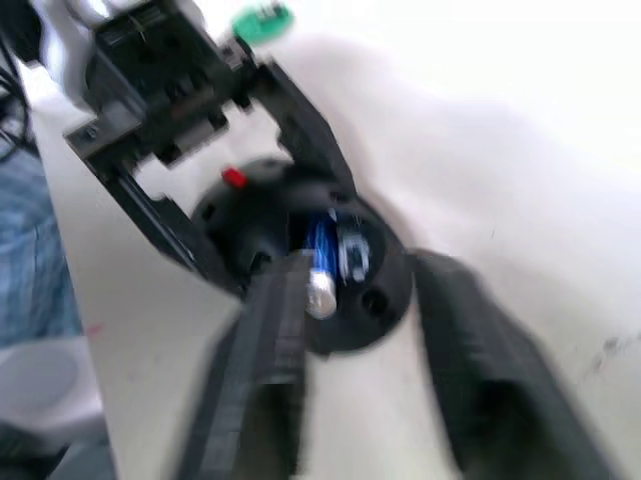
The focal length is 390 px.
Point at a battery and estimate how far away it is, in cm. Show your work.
Position in the image: (322, 242)
Endpoints: (320, 213), (320, 318)
Apparent size = 318 - 213 = 105 px
Physical size ≈ 3.9 cm
Depth = focal length * physical size / apparent size = 390 * 3.9 / 105 = 14.5 cm
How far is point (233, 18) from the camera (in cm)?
31.5
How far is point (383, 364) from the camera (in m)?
0.139
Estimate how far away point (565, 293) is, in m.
0.136
